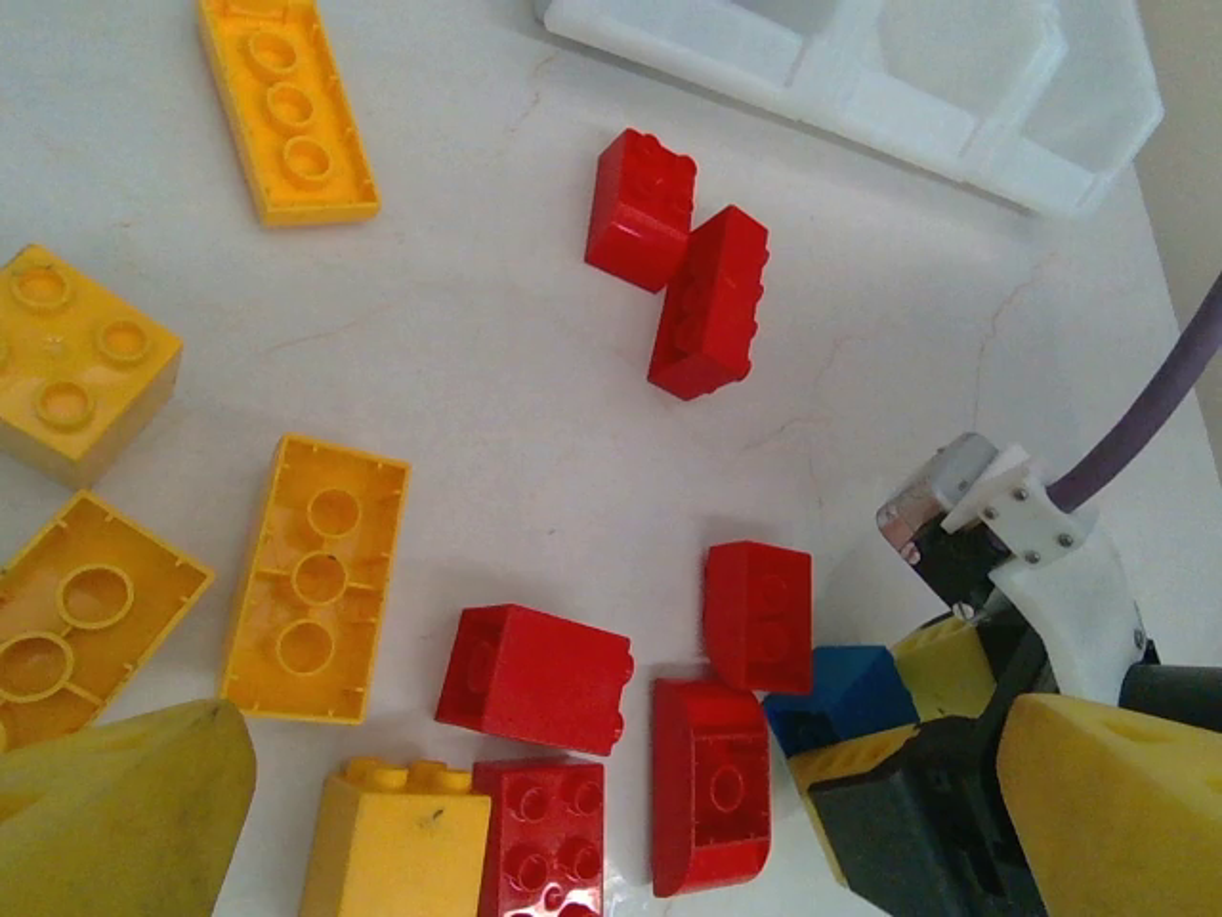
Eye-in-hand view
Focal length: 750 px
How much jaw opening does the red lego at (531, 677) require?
3 cm.
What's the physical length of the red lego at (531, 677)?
5 cm.
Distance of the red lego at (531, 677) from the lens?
19 cm.
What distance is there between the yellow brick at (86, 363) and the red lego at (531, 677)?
12 cm.
